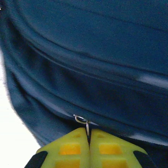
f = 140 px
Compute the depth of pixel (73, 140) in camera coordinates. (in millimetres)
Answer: 73 millimetres.
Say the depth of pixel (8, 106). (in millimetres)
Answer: 214 millimetres.
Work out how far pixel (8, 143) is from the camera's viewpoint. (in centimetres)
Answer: 20.2 centimetres.
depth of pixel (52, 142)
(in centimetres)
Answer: 7.1 centimetres.
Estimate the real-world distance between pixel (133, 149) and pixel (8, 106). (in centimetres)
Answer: 20.7 centimetres.
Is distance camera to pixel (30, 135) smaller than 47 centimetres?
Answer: Yes.
